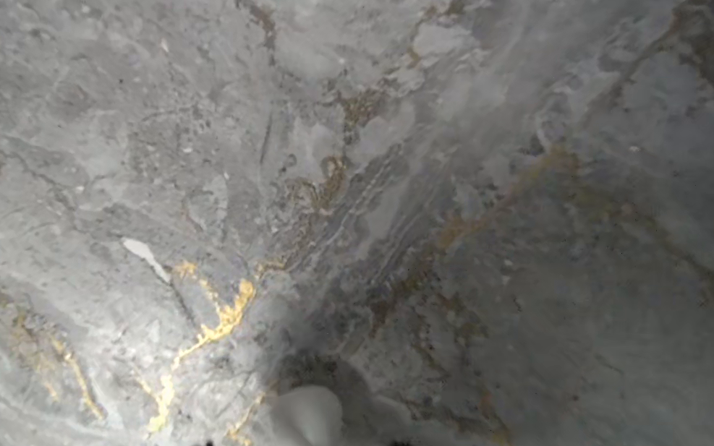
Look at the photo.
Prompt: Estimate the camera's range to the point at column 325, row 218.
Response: 11.4 cm

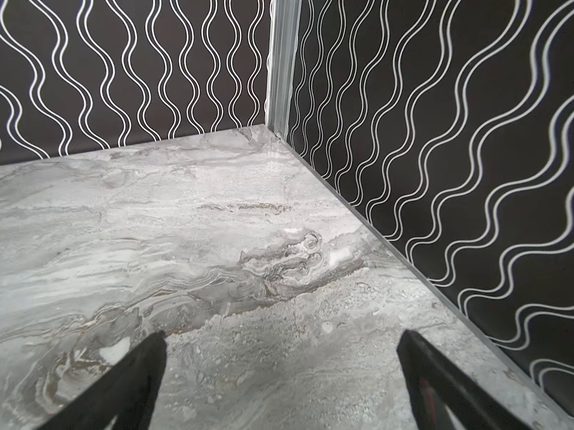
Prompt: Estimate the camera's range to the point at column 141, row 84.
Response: 38.6 cm

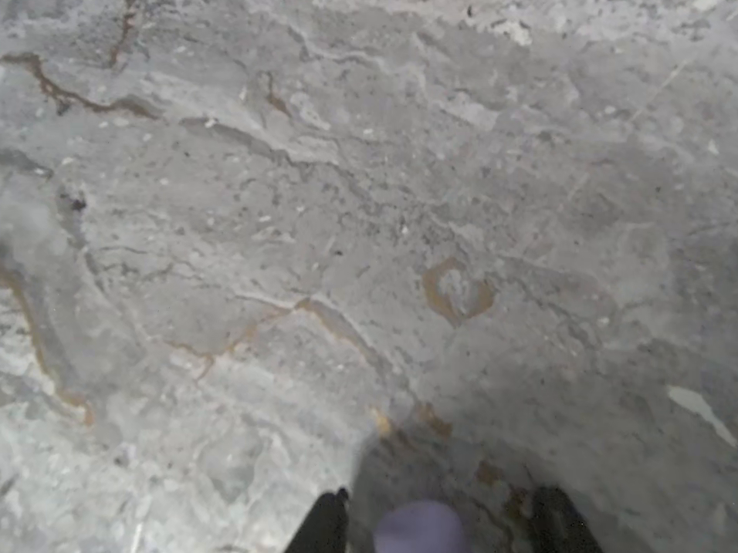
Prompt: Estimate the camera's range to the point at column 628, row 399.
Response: 9.6 cm

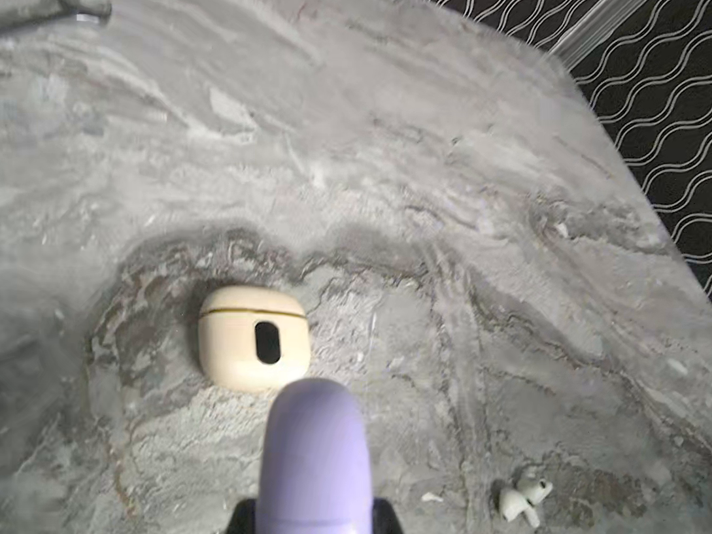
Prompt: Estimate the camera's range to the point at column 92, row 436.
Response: 16.0 cm

